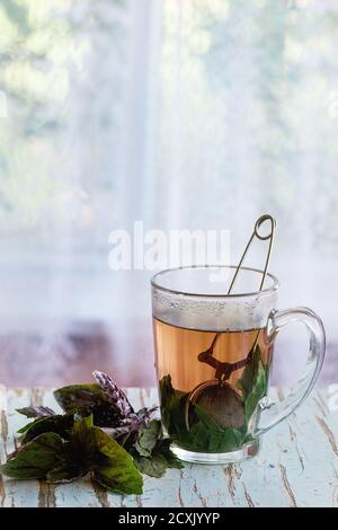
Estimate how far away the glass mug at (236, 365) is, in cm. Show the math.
Edges: (230, 265), (230, 463)
Physical span ≈ 12.3 cm
Span in the image = 463 − 265 = 198 px
Focal length ≈ 1360 px
Depth = focal length × physical span ÷ span in the image = 1360 × 12.3 ÷ 198 = 84.5 cm
